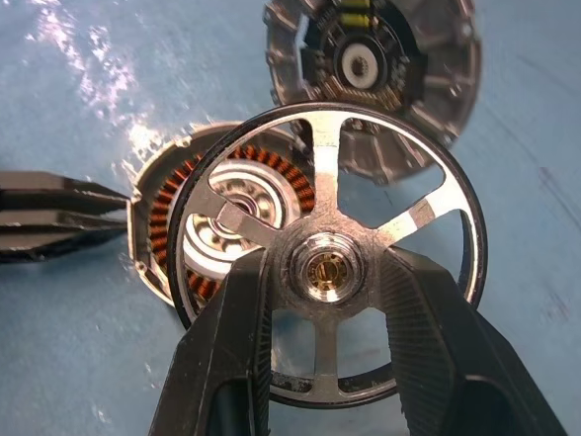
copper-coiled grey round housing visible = Yes
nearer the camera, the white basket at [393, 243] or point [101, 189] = White basket not visible
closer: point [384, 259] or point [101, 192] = point [384, 259]
